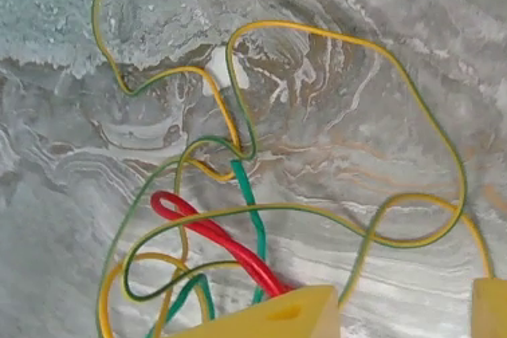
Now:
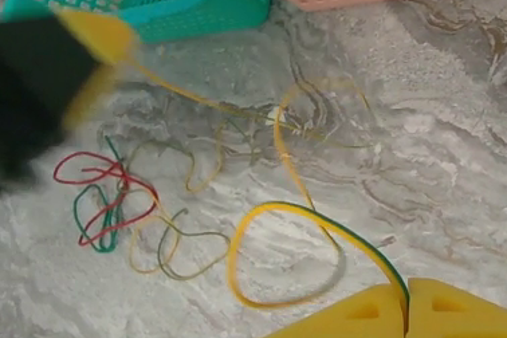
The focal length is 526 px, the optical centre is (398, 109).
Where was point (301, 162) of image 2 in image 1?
[309, 168]
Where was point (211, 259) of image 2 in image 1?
out of view
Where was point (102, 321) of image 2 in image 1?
out of view
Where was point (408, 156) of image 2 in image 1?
out of view
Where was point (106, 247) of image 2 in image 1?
out of view
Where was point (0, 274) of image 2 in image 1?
out of view
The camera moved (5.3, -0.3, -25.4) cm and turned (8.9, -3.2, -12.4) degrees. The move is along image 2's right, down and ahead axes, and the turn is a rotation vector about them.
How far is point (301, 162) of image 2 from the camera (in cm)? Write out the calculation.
Same point in image 1: (309, 168)
Lens distortion: small
With the camera's turn undone = (309, 168) rotated by (-8.9, 3.2, 12.4) degrees = (317, 233)
Shift in y = 233 - 162 = 71 px
Pixels from centre = 233 - 109 = 124 px
Depth = (focal length · move down - pixels from centre · move ahead) / shift = (526 · (-0.3) - 124 · (-25.4)) / 71 = (-157.8 - (-3149.6)) / 71 = 2991.8 / 71 = 42.1 cm
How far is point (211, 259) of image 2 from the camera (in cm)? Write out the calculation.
Same point in image 1: out of view, so can't triangulate
Depth by eye ≈ 43.6 cm
